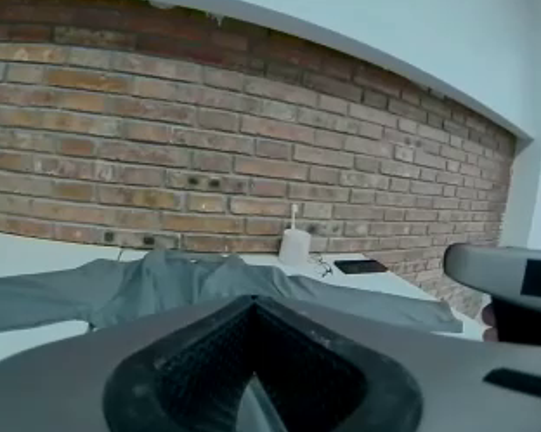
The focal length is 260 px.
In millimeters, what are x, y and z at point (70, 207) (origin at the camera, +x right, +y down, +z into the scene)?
(-528, -7, 582)

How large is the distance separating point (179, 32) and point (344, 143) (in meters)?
0.611

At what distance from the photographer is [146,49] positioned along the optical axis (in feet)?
1.786

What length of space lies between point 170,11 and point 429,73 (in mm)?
842

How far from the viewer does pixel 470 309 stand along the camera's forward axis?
5.033ft

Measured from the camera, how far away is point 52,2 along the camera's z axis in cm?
40.6

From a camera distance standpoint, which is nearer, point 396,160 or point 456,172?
point 396,160

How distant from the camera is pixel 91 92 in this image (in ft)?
1.725

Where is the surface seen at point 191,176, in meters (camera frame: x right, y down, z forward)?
(-0.215, -0.106, 0.682)

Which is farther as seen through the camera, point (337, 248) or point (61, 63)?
point (337, 248)

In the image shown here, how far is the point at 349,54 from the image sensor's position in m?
0.756

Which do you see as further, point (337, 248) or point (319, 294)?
point (337, 248)

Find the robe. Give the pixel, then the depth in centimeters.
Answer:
[167,283], 55.9 centimeters

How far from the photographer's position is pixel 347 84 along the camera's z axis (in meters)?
0.782

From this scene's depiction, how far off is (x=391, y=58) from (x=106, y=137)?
2.817ft

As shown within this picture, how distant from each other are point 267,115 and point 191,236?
41.5 cm

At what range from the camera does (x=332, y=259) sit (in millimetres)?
870

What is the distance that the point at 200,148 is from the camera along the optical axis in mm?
670
